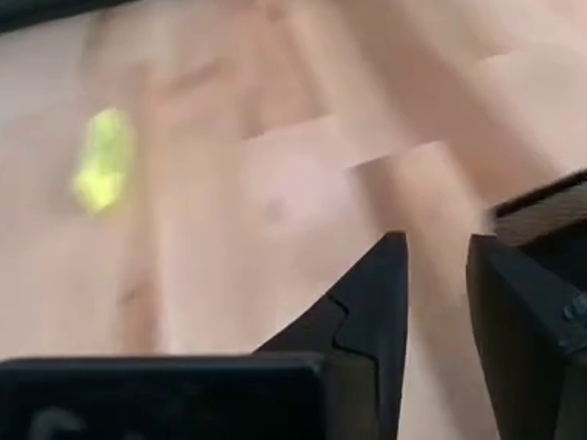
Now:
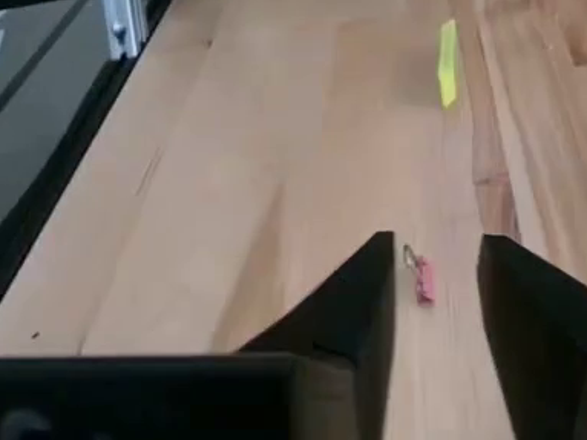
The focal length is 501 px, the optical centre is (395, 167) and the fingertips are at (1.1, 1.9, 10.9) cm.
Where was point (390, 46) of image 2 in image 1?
[52, 143]
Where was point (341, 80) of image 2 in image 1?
out of view
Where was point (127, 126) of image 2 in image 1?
out of view
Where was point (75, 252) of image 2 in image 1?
out of view
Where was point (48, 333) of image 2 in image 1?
out of view
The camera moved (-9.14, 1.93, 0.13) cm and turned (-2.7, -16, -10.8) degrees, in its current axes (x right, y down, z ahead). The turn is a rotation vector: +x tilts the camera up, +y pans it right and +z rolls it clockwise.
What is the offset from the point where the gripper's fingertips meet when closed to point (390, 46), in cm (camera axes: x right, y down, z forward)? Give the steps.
Same point in image 1: (52, 143)
Lens distortion: small
Corrected for the turn = (52, 143) rotated by (2.7, 16, 10.8) degrees = (237, 80)
Parallax in x = 237 - 390 = -153 px
Pixels from centre = 237 - 395 = -158 px
Depth = (focal length * move right - pixels from centre * move ahead) / parallax = (501 * (-9.14) - (-158) * 0.13) / (-153) = (-4579.14 - (-20.54)) / (-153) = -4558.6 / (-153) = 29.8 cm
Right of the camera = (x - centre x) * depth / focal length = (390 - 395) * 29.8 / 501 = -0.3 cm
Down from the camera = (y - centre y) * depth / focal length = (46 - 167) * 29.8 / 501 = -7.2 cm
Offset = (right, down, depth) - fingertips = (-0.3, -7.2, 29.8) - (1.1, 1.9, 10.9) = (-1.4, -9.1, 18.9) cm
Would the fingertips close on that exact spot? no
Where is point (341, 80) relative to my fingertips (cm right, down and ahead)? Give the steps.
Same point in image 1: out of view, so can't triangulate
Depth by eye ≈ 28.2 cm
Right of the camera = (x - centre x) * depth / focal length = (341 - 395) * 28.2 / 501 = -3.0 cm
Down from the camera = (y - centre y) * depth / focal length = (80 - 167) * 28.2 / 501 = -4.9 cm
Offset = (right, down, depth) - fingertips = (-3.0, -4.9, 28.2) - (1.1, 1.9, 10.9) = (-4.1, -6.8, 17.3) cm
Would the fingertips close on that exact spot? no
